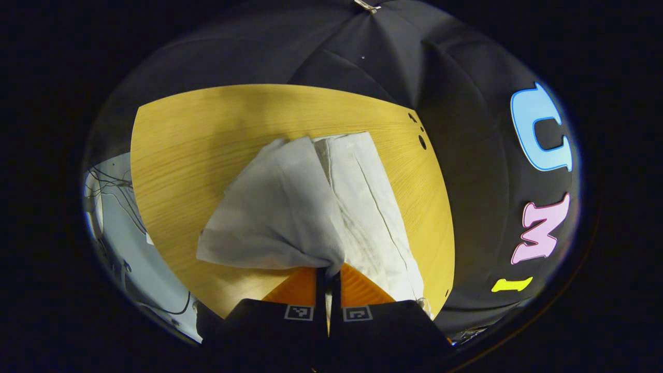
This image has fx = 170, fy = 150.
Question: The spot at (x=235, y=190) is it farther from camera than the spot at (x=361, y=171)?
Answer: No

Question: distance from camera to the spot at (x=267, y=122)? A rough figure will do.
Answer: 16 centimetres

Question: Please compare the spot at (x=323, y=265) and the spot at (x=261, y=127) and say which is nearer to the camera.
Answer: The spot at (x=323, y=265)

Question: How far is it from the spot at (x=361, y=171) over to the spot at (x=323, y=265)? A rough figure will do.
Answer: 16 centimetres

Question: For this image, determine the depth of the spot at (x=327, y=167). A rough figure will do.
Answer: 20 centimetres

